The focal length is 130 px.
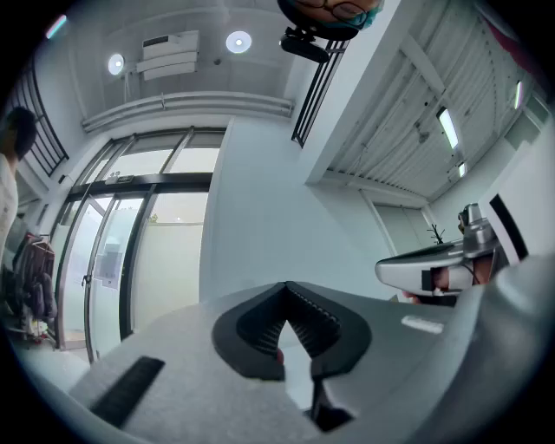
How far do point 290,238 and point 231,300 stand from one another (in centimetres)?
117.4

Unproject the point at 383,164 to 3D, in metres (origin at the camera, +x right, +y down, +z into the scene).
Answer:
(1.773, -0.948, 1.816)

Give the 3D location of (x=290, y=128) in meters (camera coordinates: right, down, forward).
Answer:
(0.223, -2.041, 2.598)

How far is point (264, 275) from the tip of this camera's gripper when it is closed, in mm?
1000

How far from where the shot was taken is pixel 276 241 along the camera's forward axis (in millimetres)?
1189

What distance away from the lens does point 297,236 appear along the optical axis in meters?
1.27

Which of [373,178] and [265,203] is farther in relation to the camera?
[373,178]

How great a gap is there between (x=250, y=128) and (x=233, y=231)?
213.9 centimetres

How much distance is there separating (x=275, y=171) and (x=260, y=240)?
3.255ft

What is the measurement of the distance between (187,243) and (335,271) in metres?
1.57

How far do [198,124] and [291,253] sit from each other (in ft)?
11.40

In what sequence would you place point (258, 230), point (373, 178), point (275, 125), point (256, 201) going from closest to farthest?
point (258, 230), point (256, 201), point (373, 178), point (275, 125)

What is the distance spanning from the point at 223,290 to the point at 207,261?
26.0cm

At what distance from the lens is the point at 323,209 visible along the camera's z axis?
1.54 m

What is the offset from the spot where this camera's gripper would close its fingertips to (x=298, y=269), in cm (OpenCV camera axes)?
(14.9, 39.2, 99.5)

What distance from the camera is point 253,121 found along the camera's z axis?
2.40 metres

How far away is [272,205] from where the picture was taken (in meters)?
1.38

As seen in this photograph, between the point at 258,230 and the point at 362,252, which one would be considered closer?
the point at 258,230

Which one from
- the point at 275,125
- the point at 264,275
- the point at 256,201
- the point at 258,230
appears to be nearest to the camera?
the point at 264,275

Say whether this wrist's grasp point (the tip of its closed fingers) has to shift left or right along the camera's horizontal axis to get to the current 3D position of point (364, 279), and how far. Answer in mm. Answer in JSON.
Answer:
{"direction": "right", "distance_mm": 896}

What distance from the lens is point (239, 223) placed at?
46.71 inches

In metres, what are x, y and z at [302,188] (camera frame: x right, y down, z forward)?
(0.271, -0.391, 1.633)

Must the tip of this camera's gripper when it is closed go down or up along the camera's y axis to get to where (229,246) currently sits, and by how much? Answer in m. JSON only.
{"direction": "down", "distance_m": 0.182}

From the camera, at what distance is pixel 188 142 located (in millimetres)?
2223

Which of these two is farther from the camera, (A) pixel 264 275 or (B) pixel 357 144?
(B) pixel 357 144

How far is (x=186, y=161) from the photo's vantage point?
1878 mm

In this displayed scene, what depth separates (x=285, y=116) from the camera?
2.68m
